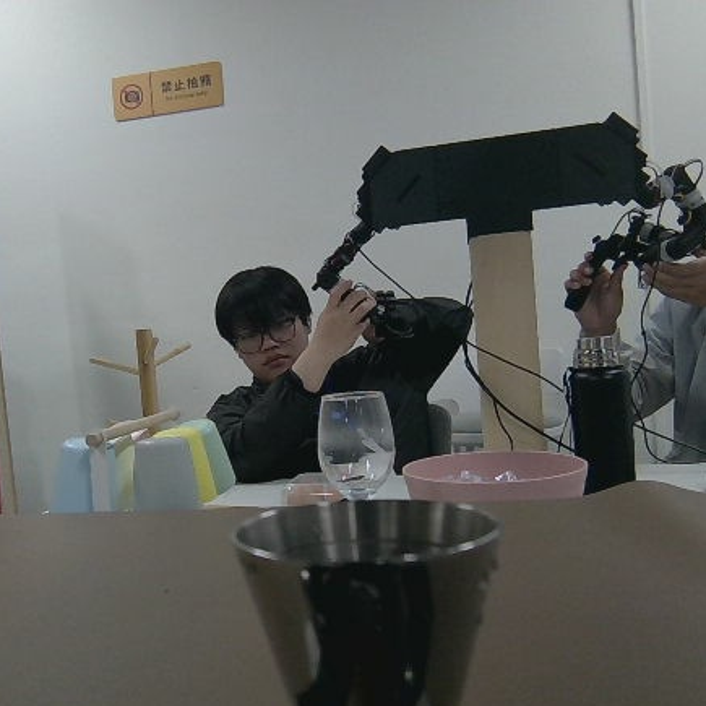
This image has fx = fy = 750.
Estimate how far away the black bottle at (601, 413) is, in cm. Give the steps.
Actual span: about 7.2 cm
Edge pixels: (571, 416), (632, 411)
Apparent span = sqrt((632 - 571)^2 + (416 - 411)^2) = 61 px
Depth = focal length * actual span / apparent span = 750 * 7.2 / 61 = 88.5 cm
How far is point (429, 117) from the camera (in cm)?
247.1
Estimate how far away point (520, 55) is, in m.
2.400
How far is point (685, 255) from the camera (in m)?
1.143
